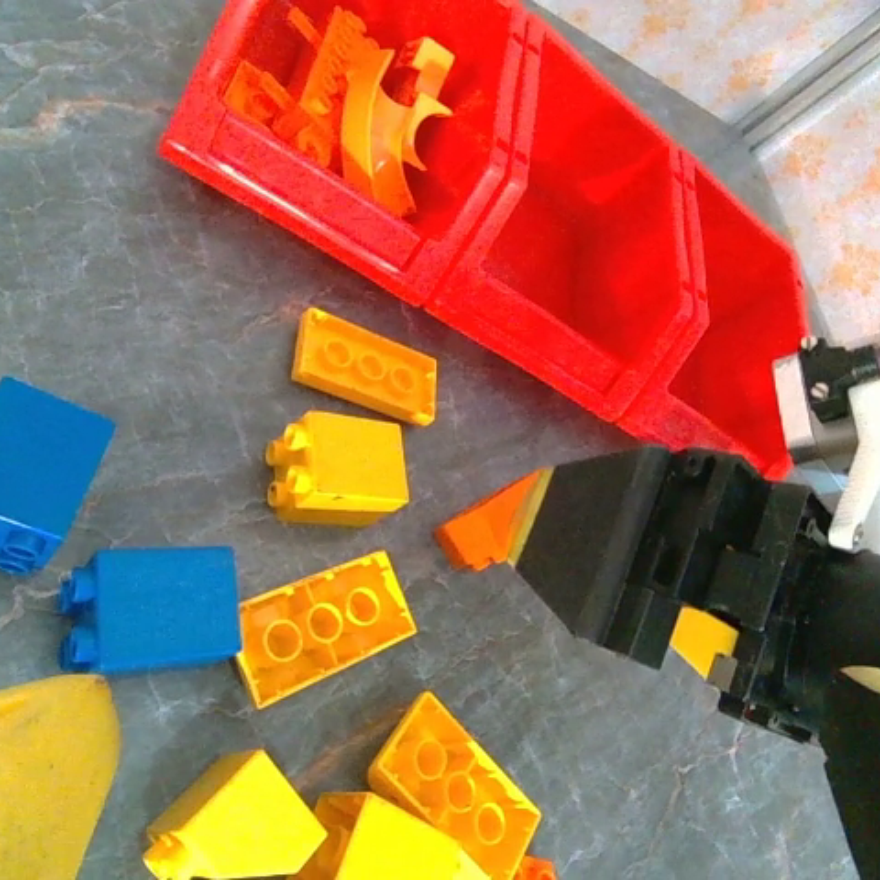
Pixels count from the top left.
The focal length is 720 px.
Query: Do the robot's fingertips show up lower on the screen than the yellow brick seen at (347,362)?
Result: yes
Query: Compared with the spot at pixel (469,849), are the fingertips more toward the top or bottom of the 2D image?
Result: top
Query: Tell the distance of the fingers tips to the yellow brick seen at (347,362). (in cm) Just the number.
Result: 22
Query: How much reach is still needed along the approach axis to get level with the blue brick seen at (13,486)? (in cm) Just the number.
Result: 9
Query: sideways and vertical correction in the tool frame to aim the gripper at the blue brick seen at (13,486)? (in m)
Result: left by 0.12 / down by 0.02
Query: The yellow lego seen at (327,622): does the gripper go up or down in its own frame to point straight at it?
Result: down
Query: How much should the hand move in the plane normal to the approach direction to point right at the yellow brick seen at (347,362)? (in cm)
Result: left by 5 / down by 3
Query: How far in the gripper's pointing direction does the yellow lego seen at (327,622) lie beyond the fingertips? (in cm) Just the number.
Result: 12
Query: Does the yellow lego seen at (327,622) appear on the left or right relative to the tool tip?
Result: left
